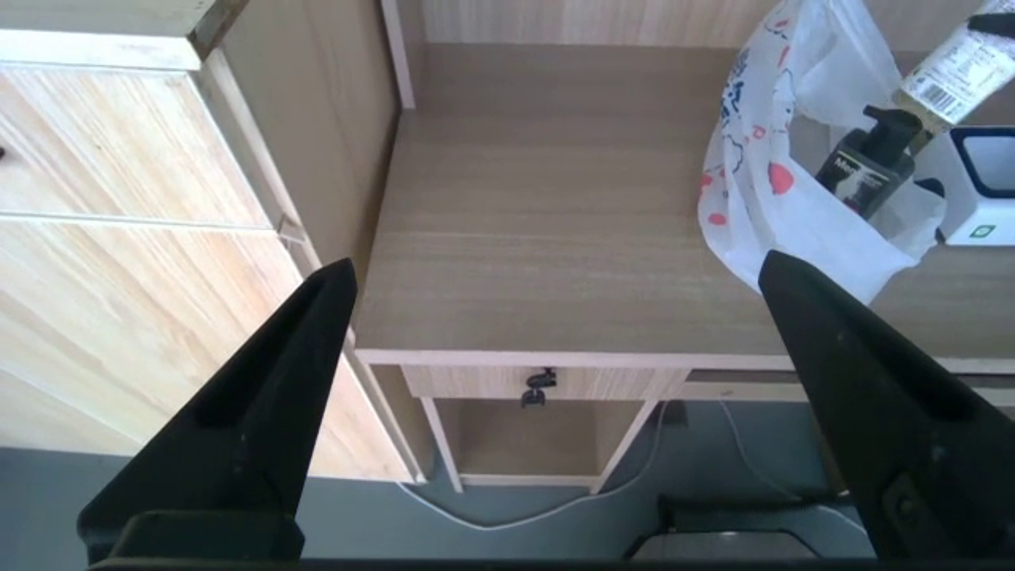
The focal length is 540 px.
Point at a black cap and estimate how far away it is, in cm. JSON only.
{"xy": [900, 126], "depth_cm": 41.9}
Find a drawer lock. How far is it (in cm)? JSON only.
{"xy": [541, 381], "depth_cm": 48.7}
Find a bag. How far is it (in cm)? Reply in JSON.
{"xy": [769, 192], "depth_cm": 44.2}
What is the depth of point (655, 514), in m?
1.019
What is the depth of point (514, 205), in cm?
54.1
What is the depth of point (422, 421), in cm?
93.0
